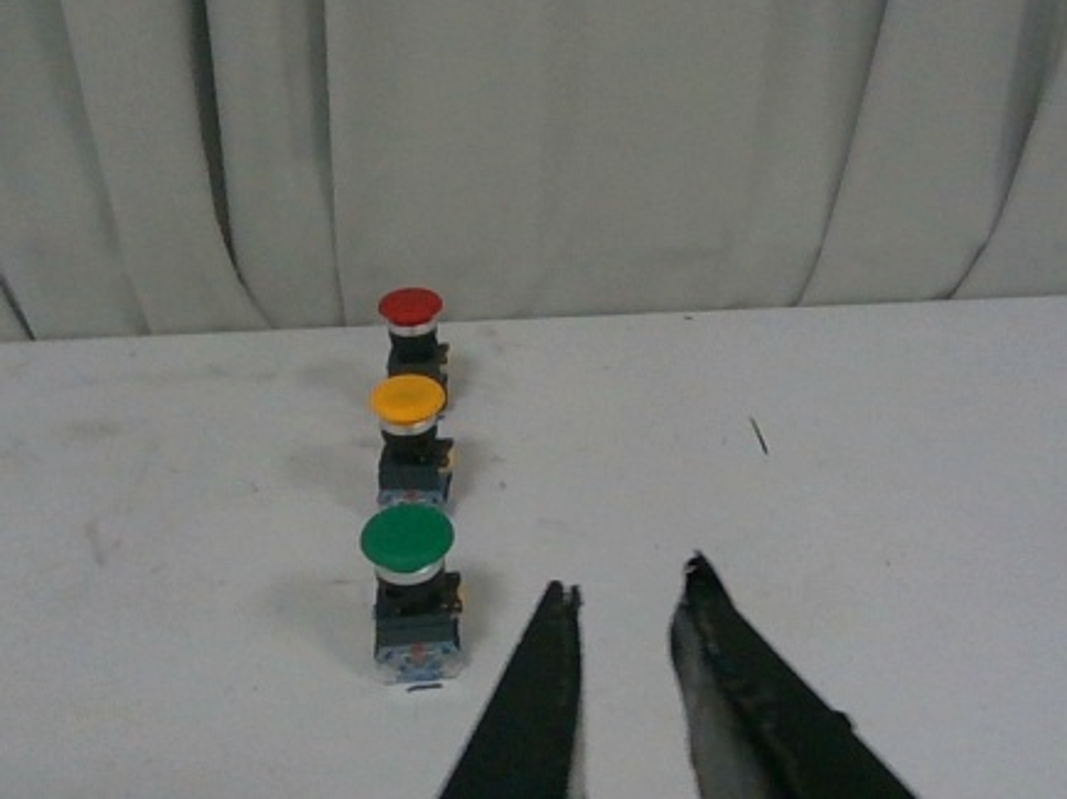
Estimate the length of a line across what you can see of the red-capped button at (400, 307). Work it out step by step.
Real span ≈ 3.6 cm
Endpoints: (379, 307), (441, 307)
Span in the image = 441 - 379 = 62 px
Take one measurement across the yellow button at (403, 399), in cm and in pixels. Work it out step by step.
Real span ≈ 3.6 cm
Endpoints: (372, 399), (443, 399)
Span in the image = 443 - 372 = 71 px
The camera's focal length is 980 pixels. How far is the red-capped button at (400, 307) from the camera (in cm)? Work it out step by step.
Distance from the camera = focal length · real span / span in the image = 980 · 3.6 / 62 = 56.9 cm
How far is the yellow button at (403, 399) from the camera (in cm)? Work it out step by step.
Distance from the camera = focal length · real span / span in the image = 980 · 3.6 / 71 = 49.7 cm
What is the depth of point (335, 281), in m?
0.687
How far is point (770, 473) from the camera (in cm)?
55.2
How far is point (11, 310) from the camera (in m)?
0.695
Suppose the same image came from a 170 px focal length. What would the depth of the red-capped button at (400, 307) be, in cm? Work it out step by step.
Distance from the camera = focal length · real span / span in the image = 170 · 3.6 / 62 = 9.9 cm
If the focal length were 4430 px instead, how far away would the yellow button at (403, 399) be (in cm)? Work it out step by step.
Distance from the camera = focal length · real span / span in the image = 4430 · 3.6 / 71 = 224.6 cm
